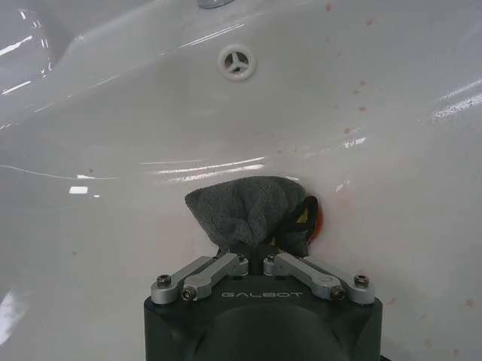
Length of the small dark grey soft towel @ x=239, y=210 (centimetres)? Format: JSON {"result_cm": 8.0}
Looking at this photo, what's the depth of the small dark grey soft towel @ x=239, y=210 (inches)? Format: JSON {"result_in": 8.0}
